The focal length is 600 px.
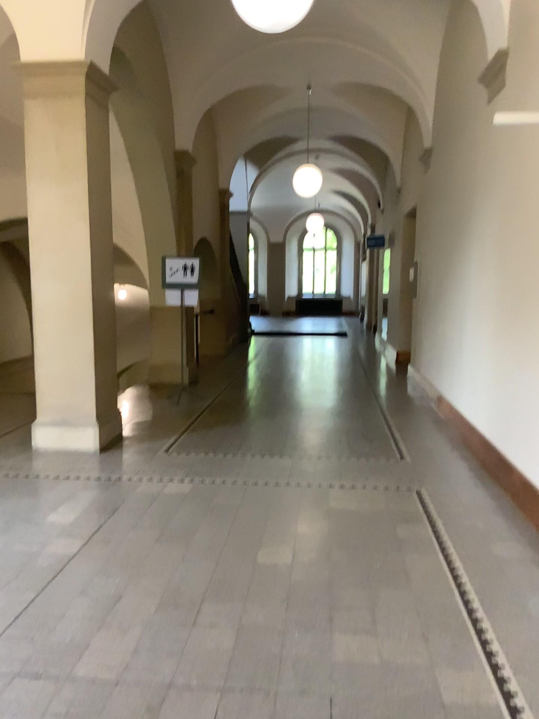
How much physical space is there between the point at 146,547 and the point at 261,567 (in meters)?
0.73

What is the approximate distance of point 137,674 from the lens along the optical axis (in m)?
2.38

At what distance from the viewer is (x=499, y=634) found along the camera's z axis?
2693 millimetres

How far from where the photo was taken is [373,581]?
10.4ft

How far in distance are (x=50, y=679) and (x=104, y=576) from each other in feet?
2.84

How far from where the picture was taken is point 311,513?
412cm

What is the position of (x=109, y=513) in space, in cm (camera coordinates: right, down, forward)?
(-108, 111, 408)

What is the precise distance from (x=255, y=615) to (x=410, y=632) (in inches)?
28.1

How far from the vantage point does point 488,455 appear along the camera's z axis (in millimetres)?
4633

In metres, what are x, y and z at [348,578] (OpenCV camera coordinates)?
(0.43, 1.22, 3.20)

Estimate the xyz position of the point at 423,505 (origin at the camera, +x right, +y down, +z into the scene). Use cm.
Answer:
(112, 110, 429)

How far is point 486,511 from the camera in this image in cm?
415

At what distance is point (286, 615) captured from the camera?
2830mm

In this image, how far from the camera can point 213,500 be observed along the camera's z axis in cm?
438

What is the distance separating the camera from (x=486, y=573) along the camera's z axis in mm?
3277
